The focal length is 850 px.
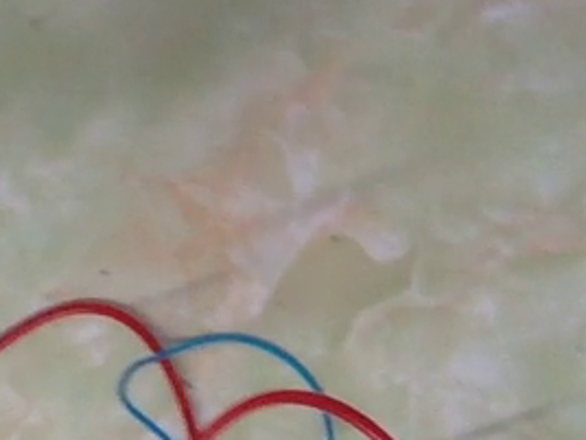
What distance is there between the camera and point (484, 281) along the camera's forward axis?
0.25 meters

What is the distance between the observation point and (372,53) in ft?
0.84

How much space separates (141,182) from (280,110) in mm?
48

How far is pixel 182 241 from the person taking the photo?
0.25 m

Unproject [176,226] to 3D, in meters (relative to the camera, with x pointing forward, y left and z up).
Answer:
(0.255, 0.036, -0.002)

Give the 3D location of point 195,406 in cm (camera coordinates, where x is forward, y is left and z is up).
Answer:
(24.9, 2.9, -5.5)

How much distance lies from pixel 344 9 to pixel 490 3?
0.04 metres

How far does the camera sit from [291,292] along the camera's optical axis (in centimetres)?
25.1

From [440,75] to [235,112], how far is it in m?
0.06

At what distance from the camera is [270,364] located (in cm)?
24.9

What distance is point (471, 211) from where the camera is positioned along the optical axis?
251 millimetres

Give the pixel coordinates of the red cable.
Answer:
(62, 307)

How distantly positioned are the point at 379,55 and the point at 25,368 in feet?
0.47

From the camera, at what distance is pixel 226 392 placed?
249 mm

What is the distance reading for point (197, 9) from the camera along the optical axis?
0.26 metres

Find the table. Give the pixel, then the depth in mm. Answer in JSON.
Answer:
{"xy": [388, 33], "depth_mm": 258}
